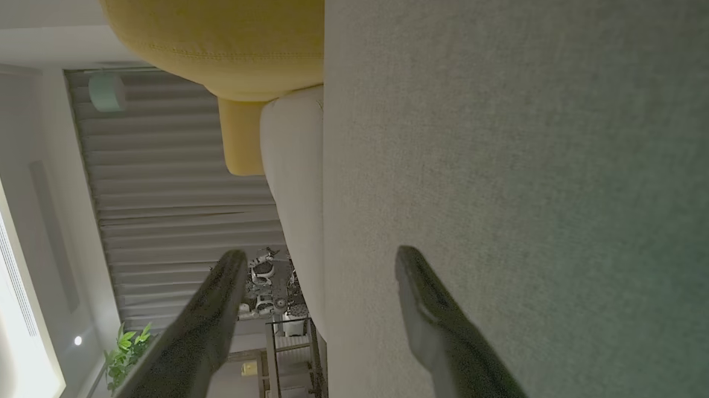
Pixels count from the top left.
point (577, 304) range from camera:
120 mm.
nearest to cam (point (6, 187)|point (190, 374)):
Point (190, 374).
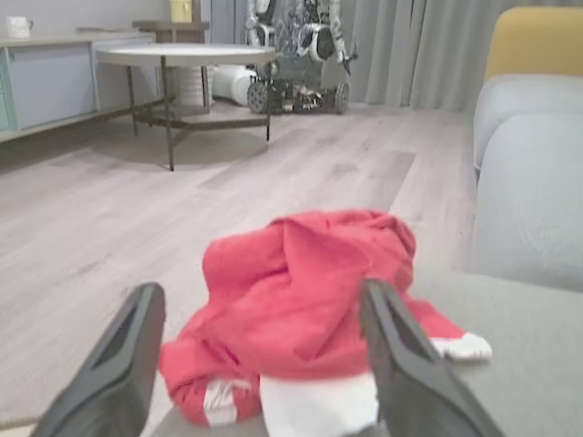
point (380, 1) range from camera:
3717 mm.
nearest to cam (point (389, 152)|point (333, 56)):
Point (389, 152).
